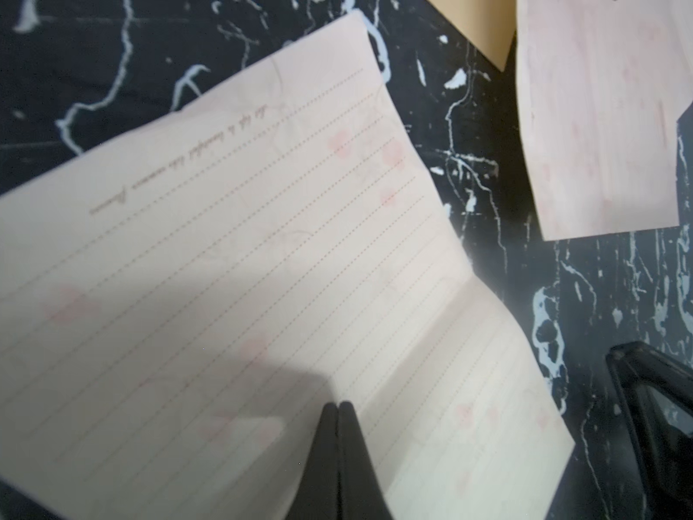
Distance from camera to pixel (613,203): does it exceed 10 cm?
yes
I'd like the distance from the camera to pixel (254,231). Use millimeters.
89 mm
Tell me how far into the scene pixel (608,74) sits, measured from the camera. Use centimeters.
18.6 cm
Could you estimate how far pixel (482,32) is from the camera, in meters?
0.141 m
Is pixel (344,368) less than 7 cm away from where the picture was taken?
no
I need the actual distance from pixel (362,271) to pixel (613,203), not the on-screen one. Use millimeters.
178 mm
